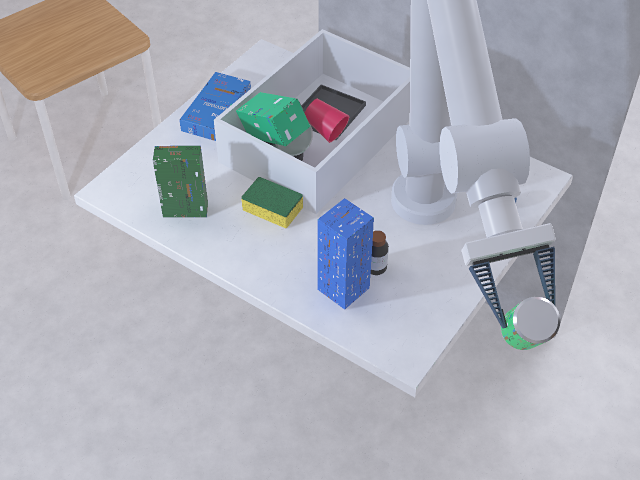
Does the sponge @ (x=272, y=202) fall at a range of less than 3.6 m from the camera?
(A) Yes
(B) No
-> A
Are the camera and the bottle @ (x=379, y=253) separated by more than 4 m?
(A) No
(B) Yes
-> A
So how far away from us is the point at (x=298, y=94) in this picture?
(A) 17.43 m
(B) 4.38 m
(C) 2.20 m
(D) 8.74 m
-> C
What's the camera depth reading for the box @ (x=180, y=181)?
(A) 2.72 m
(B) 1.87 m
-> B
